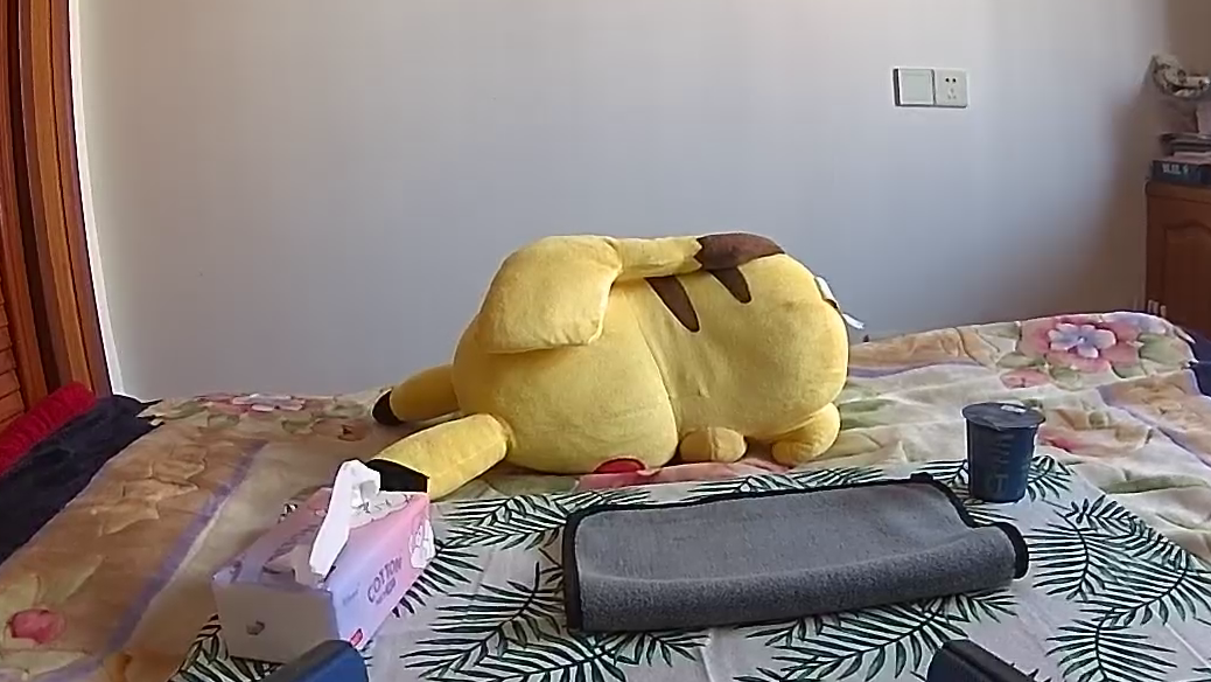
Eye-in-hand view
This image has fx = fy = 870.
**Question:** On the screen, to get to the large yellow plush toy, which vertical direction does the tissue box at [272, 616] need to take?
**Answer:** up

**Question:** Is the large yellow plush toy to the right of the tissue box at [272, 616] or to the left of it, in the image?
**Answer:** right

**Question:** Is the width of the large yellow plush toy small enough for fingers that open to 4 inches?
**Answer:** No.

**Question:** For the dark blue cup to end up horizontally centred in the image, which way sideways does it need to move?
**Answer:** left

**Question:** Picture-wise, does getting the tissue box at [272, 616] to the dark blue cup require moving it down or up?
**Answer:** up

**Question:** If the large yellow plush toy were pushed to the tissue box at [272, 616], would it move closer to the viewer or farther from the viewer?
**Answer:** closer

